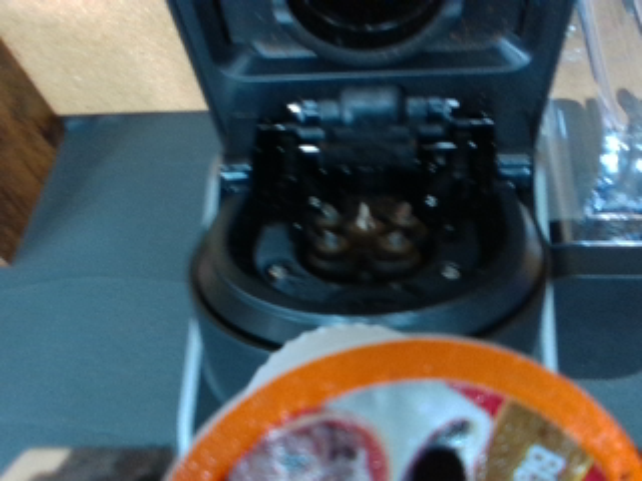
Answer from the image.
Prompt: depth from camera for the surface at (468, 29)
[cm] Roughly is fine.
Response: Roughly 19 cm from the viewpoint.

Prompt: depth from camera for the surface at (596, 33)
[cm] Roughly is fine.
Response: Roughly 26 cm from the viewpoint.

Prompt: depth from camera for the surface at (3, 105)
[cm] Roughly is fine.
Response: Roughly 56 cm from the viewpoint.

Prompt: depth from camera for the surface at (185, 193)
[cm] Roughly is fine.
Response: Roughly 56 cm from the viewpoint.

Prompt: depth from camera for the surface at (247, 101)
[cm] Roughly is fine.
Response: Roughly 22 cm from the viewpoint.

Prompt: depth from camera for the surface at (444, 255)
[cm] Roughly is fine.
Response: Roughly 18 cm from the viewpoint.

